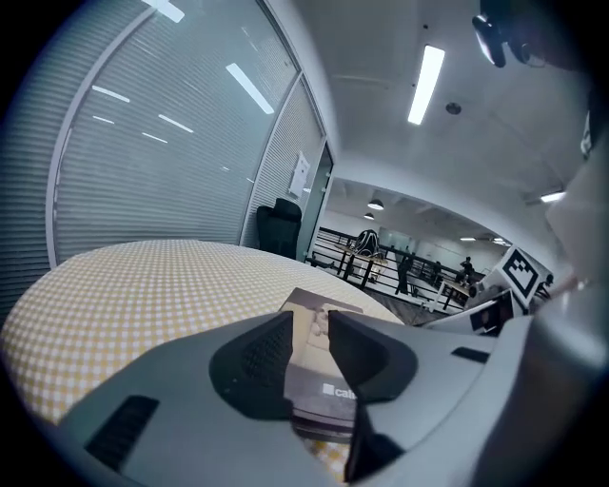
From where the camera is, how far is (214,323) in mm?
216

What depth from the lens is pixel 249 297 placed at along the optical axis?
1.107 feet

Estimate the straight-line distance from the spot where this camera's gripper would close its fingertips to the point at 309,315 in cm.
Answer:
14.2

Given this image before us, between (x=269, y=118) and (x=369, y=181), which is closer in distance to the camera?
(x=269, y=118)

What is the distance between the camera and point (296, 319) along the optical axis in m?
0.212

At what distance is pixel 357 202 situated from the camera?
14.067ft

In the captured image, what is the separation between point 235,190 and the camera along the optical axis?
0.880 m

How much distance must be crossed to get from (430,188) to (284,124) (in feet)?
10.046

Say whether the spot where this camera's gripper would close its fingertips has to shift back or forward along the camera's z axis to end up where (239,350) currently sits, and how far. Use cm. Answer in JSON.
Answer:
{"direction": "back", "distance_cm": 5.7}

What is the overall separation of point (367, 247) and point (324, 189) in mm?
1595

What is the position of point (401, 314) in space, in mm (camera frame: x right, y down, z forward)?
(2053, 1577, 2619)

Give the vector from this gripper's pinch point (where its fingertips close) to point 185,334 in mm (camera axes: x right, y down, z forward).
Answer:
(-205, 96, 57)

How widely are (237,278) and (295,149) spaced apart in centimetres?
143.5

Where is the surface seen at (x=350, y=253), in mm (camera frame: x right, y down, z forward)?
(651, 166, 2087)

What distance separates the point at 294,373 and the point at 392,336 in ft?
0.427

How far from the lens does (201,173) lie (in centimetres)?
61.5

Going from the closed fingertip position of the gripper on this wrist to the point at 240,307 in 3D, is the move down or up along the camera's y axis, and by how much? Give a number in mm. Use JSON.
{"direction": "down", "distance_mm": 92}

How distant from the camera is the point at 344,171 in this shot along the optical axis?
111.34 inches

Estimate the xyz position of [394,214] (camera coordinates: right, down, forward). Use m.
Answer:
(2.674, -0.857, 3.965)

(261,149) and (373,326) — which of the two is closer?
(373,326)

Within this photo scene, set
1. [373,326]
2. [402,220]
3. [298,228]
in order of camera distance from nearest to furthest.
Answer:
[373,326], [298,228], [402,220]

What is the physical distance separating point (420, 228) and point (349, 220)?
2.238m

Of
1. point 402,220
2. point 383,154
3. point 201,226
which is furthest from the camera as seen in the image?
point 402,220

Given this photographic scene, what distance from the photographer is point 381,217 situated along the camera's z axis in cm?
410.7

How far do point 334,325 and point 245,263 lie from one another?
515 mm

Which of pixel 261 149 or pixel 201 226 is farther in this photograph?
pixel 261 149

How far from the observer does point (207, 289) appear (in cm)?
30.3
